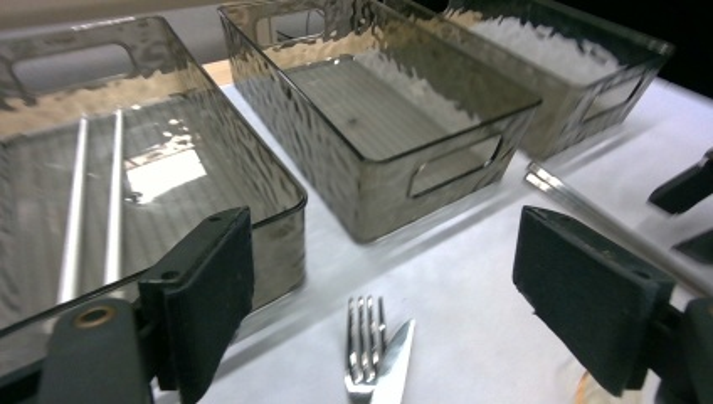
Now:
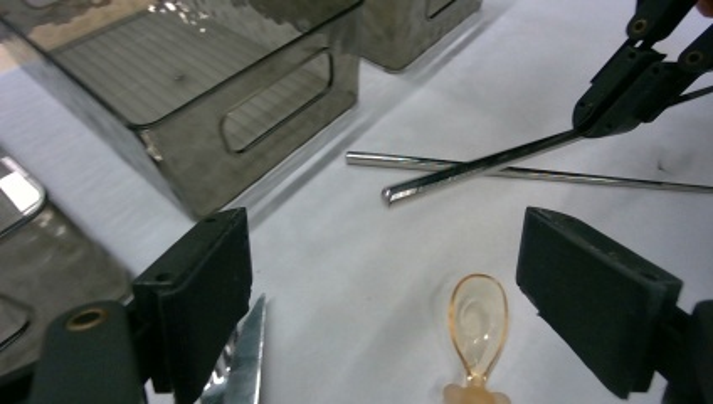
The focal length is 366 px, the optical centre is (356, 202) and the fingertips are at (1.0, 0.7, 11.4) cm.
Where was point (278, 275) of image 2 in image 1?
[421, 307]
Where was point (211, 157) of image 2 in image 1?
[393, 195]
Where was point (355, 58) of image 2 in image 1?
[516, 144]
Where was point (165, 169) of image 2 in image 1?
[363, 196]
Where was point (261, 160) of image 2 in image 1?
[420, 207]
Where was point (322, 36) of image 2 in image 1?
[503, 123]
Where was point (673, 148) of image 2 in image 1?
out of view
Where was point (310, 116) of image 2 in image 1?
[466, 182]
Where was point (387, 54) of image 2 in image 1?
[535, 144]
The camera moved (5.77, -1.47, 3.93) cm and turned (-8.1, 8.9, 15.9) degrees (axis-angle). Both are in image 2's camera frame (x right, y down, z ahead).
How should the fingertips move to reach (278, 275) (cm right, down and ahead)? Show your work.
In image 1: (421, 307)
Lens distortion: small
Without the rotation = (421, 307) rotated by (8.1, -8.9, -15.9) degrees = (381, 239)
Parallax in x = 381 - 278 = 103 px
Pixels from centre = 381 - 356 = 25 px
Depth = (focal length * move right - pixels from centre * move ahead) / parallax = (366 * 5.77 - 25 * 3.93) / 103 = (2111.82 - 98.25) / 103 = 2013.57 / 103 = 19.5 cm
Right of the camera = (x - centre x) * depth / focal length = (278 - 356) * 19.5 / 366 = -4.2 cm
Down from the camera = (y - centre y) * depth / focal length = (275 - 202) * 19.5 / 366 = 3.9 cm
Offset = (right, down, depth) - fingertips = (-4.2, 3.9, 19.5) - (1.0, 0.7, 11.4) = (-5.2, 3.2, 8.1) cm
Between the fingers? no
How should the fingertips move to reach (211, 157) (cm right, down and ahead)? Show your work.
In image 1: (393, 195)
Lens distortion: small
Without the rotation = (393, 195) rotated by (8.1, -8.9, -15.9) degrees = (326, 141)
Parallax in x = 326 - 211 = 115 px
Pixels from centre = 326 - 356 = -30 px
Depth = (focal length * move right - pixels from centre * move ahead) / parallax = (366 * 5.77 - (-30) * 3.93) / 115 = (2111.82 - (-117.9)) / 115 = 2229.72 / 115 = 19.4 cm
Right of the camera = (x - centre x) * depth / focal length = (211 - 356) * 19.4 / 366 = -7.7 cm
Down from the camera = (y - centre y) * depth / focal length = (157 - 202) * 19.4 / 366 = -2.4 cm
Offset = (right, down, depth) - fingertips = (-7.7, -2.4, 19.4) - (1.0, 0.7, 11.4) = (-8.7, -3.1, 8.0) cm
Between the fingers? no
